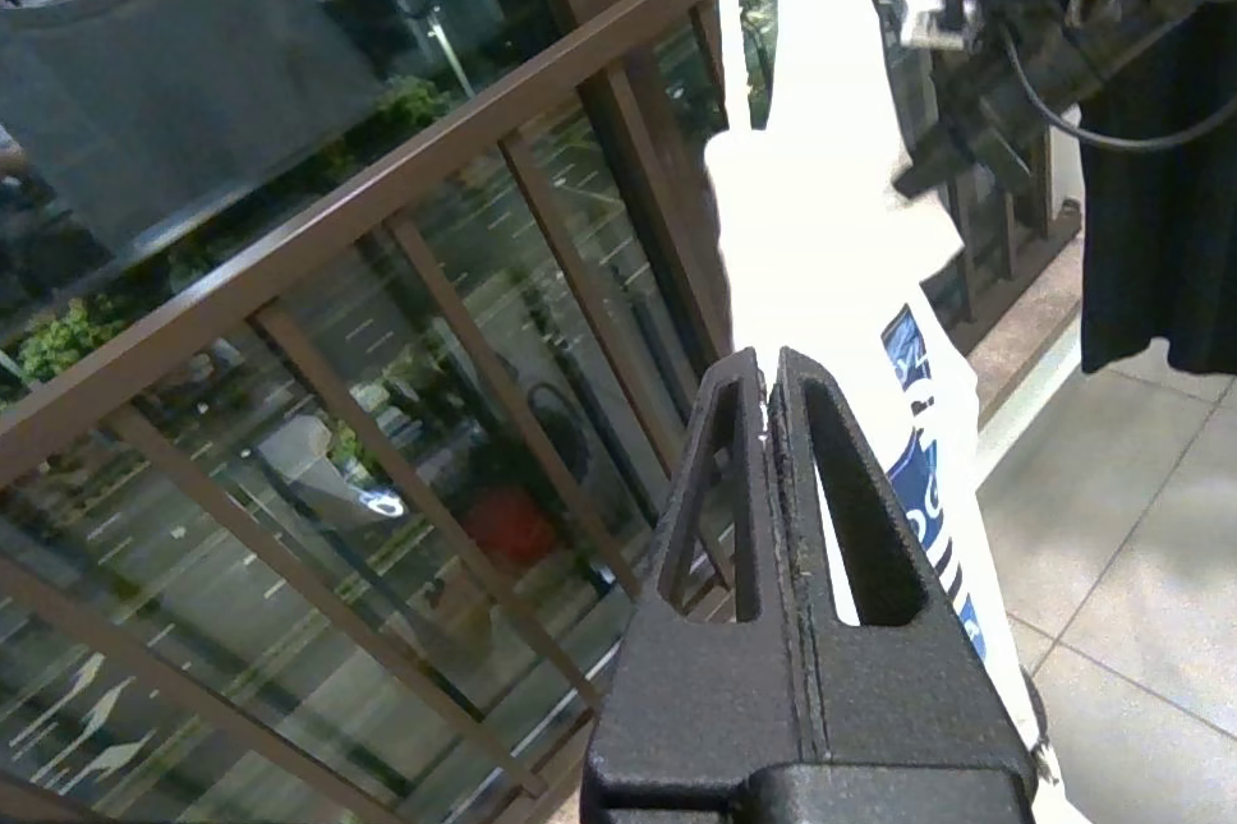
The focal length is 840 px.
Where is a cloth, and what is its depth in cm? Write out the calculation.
Position in the image: (171, 82)
Edges: (20, 143), (318, 8)
Apparent size = sqrt((318 - 20)^2 + (143 - 8)^2) = 327 px
True size: about 22.7 cm
Distance from the camera = focal length * true size / apparent size = 840 * 22.7 / 327 = 58.3 cm
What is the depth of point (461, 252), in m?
0.779
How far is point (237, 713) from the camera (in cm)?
75.8
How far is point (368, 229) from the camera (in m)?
0.675
